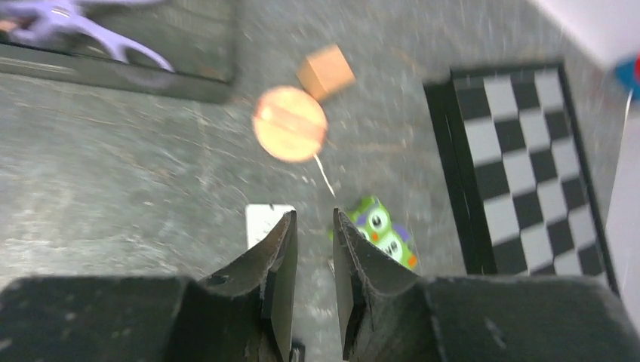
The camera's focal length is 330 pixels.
Prompt: what depth is the spot at pixel (158,112) at
(in inches) Just the number.
Response: 9.0

Prompt: In this picture, how far from the camera is the spot at pixel (476,311)? (in inches) Just the number.
Response: 1.3

Prompt: How much distance separates the camera from the spot at pixel (121,107)? (in inches) Just the number.
Response: 8.7

Prompt: distance from camera to the spot at pixel (56,201)? (in inches) Just the number.
Response: 8.0

Prompt: How far apart, point to point, are the spot at pixel (158,112) and the spot at pixel (273,256)? (in inches) Just the number.
Response: 7.3

Prompt: Quick one: depth of the spot at pixel (521,121)? (in inches) Just the number.
Response: 12.1

Prompt: depth from camera for the spot at pixel (351,151)
(in inches) Just the number.
Response: 11.1

Prompt: Give the depth of the spot at pixel (273,256) relative to the camera. (in inches) Just the number.
Response: 3.6

